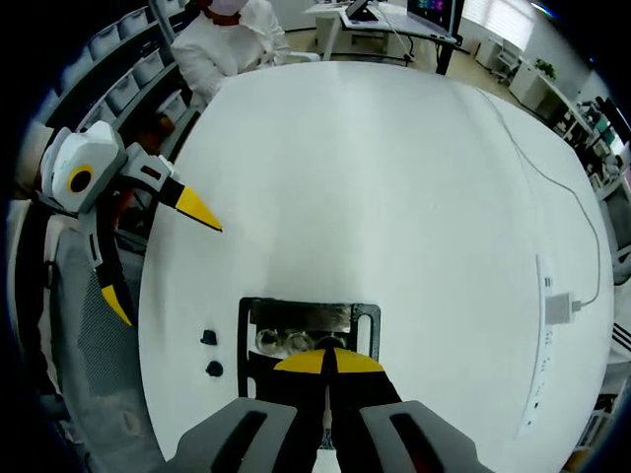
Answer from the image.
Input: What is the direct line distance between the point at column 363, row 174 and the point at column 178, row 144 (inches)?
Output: 65.9 in
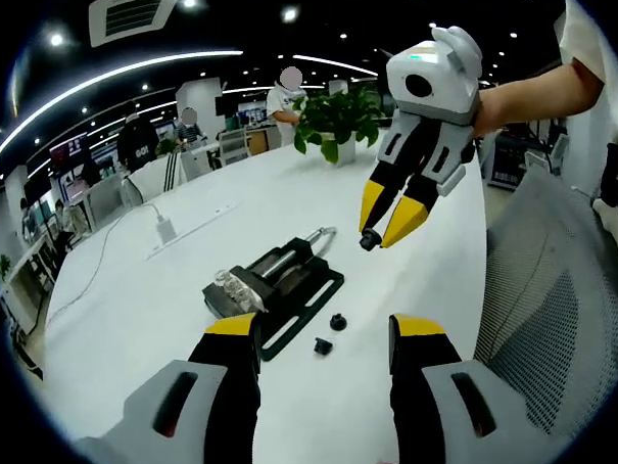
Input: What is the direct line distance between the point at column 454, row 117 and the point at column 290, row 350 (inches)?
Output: 10.5 in
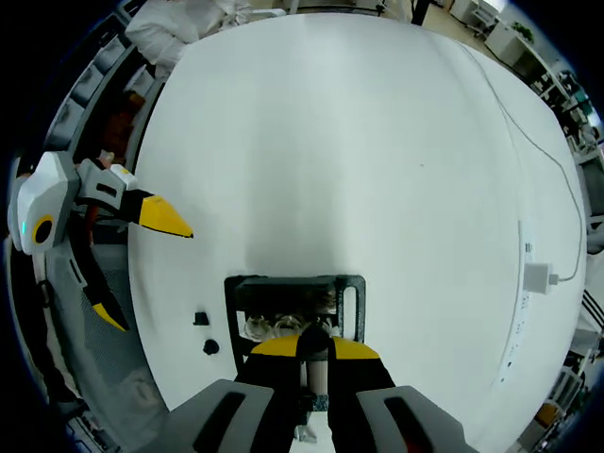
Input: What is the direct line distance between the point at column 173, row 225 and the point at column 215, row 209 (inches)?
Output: 2.8 in
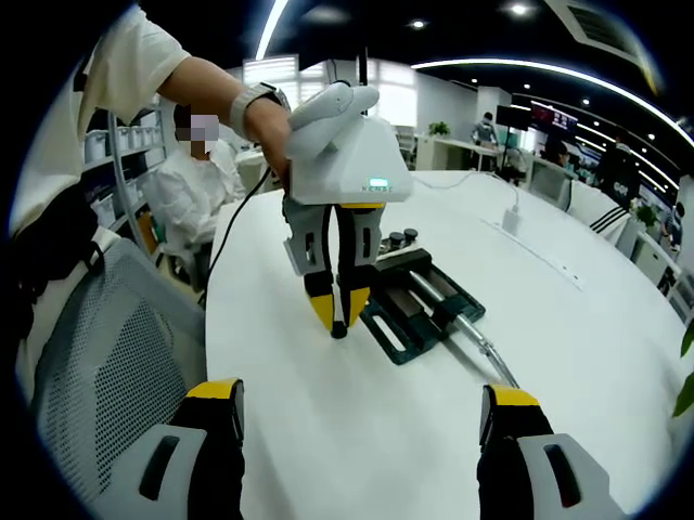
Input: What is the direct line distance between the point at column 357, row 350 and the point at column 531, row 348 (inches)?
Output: 8.1 in
